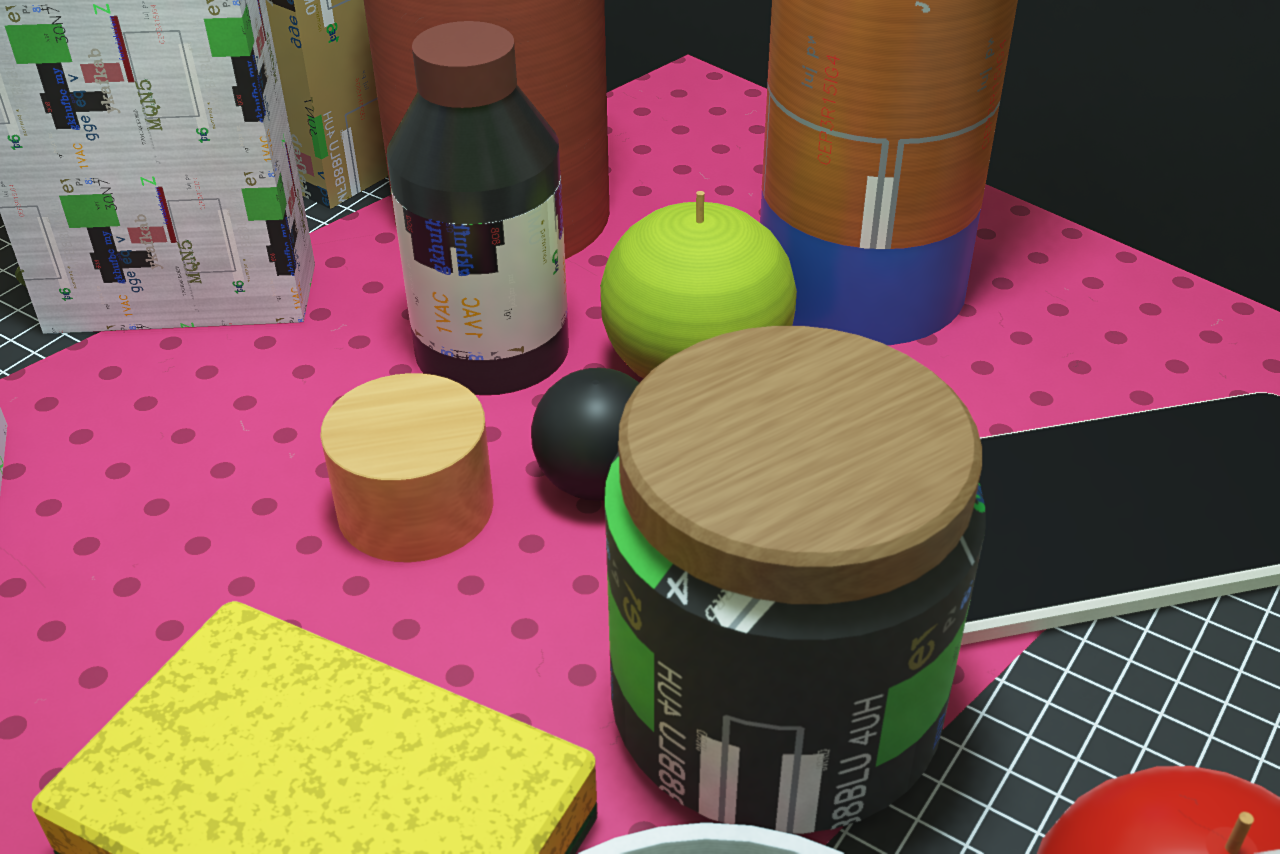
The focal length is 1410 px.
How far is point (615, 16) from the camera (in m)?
0.882
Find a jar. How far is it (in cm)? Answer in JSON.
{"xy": [789, 573], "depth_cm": 28.1}
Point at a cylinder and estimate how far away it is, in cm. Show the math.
Pixel: (408, 466)
Endpoints: (397, 374), (417, 561)
Size in pixels = sqrt((417 - 397)**2 + (561 - 374)**2) = 188 px
Real size ~ 5.7 cm
Depth = focal length * real size / size in pixels = 1410 * 5.7 / 188 = 42.8 cm
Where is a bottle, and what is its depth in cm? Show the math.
Pixel: (479, 216)
Endpoints: (464, 21), (488, 394)
Size in pixels = sqrt((488 - 464)**2 + (394 - 21)**2) = 374 px
Real size ~ 11.9 cm
Depth = focal length * real size / size in pixels = 1410 * 11.9 / 374 = 44.9 cm
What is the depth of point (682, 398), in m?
0.316
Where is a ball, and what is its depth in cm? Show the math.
Pixel: (581, 429)
Endpoints: (560, 488), (595, 368)
Size in pixels = sqrt((595 - 560)**2 + (488 - 368)**2) = 125 px
Real size ~ 3.7 cm
Depth = focal length * real size / size in pixels = 1410 * 3.7 / 125 = 41.7 cm
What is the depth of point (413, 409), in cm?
41.1
